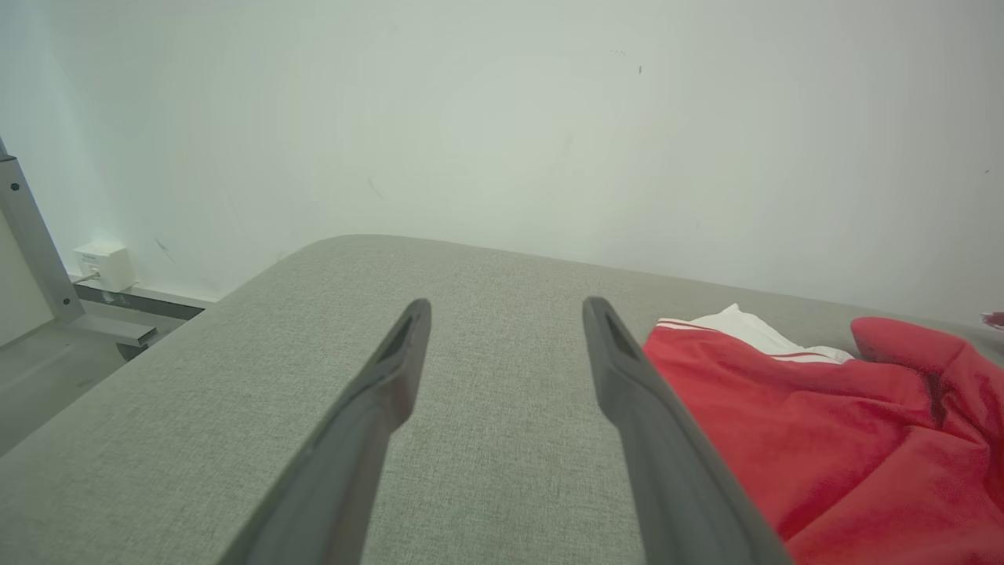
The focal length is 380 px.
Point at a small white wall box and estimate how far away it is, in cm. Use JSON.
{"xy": [103, 257], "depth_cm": 74.2}
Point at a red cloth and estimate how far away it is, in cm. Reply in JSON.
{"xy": [866, 461], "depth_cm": 23.1}
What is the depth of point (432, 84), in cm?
57.6
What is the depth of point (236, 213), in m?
0.703
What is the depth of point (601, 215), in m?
0.636
